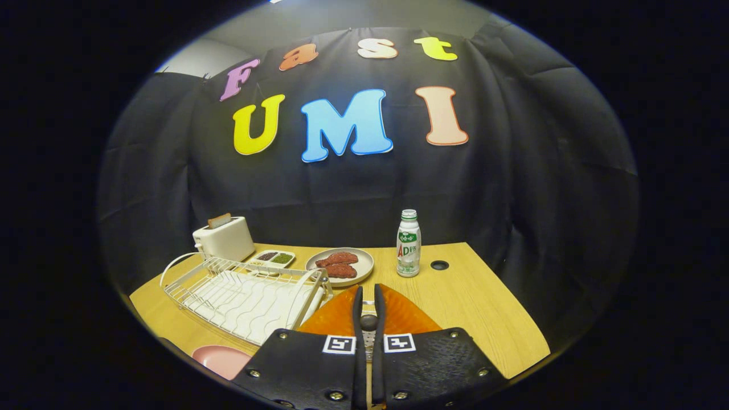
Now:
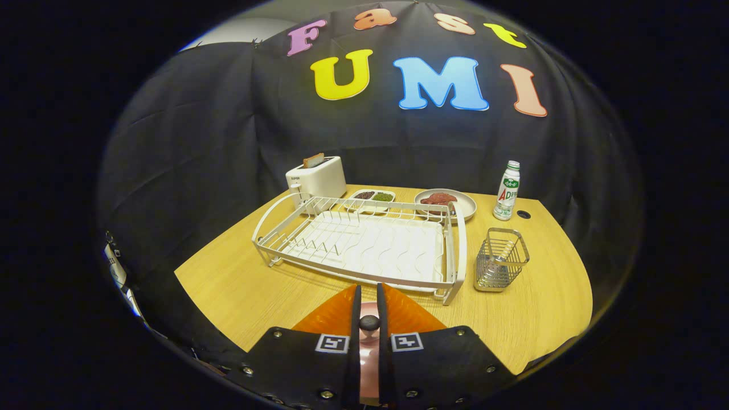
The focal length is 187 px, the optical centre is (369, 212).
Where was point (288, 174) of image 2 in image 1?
[194, 234]
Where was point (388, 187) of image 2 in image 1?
[293, 247]
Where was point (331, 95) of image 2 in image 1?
[245, 149]
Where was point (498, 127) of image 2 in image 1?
[407, 167]
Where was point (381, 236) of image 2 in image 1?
[260, 300]
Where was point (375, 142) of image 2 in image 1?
[280, 198]
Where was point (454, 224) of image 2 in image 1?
[343, 288]
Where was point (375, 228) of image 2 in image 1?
[261, 291]
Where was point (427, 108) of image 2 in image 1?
[328, 158]
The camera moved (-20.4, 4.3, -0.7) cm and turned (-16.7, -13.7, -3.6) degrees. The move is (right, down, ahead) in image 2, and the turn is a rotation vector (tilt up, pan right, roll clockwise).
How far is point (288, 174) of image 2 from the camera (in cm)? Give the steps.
Match in image 1: (194, 234)
Lens distortion: too large to triangulate
Estimated depth ≈ 52.7 cm
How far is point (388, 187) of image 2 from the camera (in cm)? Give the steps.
Match in image 1: (293, 247)
Lens distortion: too large to triangulate
Estimated depth ≈ 77.0 cm
